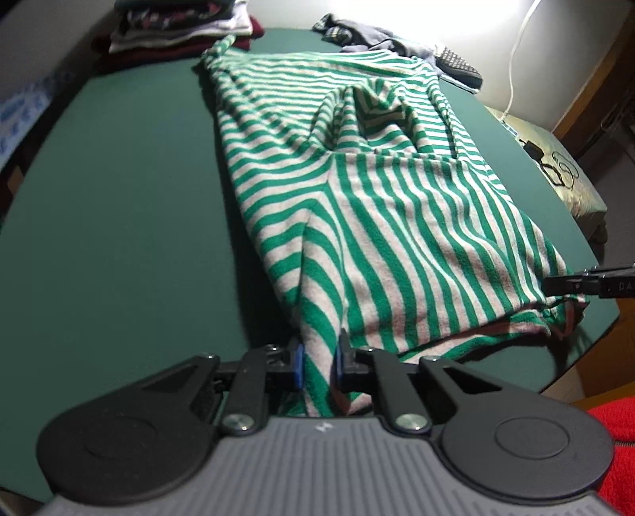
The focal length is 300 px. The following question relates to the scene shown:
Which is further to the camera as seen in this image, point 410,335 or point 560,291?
point 560,291

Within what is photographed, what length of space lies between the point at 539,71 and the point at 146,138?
1.302 m

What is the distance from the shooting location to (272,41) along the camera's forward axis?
1.504 feet

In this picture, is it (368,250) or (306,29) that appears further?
(306,29)

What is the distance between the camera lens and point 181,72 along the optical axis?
1.106ft

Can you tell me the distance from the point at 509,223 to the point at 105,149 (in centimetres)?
42.8

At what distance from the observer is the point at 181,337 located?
16.6cm

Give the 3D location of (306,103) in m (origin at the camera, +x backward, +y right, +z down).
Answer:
(-0.329, -0.026, -0.199)

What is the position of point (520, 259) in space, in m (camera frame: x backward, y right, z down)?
(-0.239, 0.184, -0.004)

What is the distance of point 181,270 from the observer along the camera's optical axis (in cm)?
18.9

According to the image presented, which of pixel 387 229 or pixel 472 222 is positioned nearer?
pixel 387 229

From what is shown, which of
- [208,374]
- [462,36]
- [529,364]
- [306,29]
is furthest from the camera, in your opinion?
[462,36]

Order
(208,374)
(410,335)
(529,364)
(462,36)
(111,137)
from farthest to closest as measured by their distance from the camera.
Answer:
1. (462,36)
2. (111,137)
3. (529,364)
4. (410,335)
5. (208,374)

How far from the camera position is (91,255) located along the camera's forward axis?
0.579ft

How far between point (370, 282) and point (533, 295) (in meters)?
0.164

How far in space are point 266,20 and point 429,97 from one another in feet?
1.416

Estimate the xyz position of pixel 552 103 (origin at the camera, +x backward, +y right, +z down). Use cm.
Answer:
(-89.7, 102.5, -73.1)

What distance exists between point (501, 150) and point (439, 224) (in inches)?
12.28

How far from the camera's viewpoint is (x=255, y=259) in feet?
0.678

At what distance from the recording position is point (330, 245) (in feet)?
0.609

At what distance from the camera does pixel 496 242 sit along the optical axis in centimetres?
24.0

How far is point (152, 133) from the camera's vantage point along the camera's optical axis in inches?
10.10
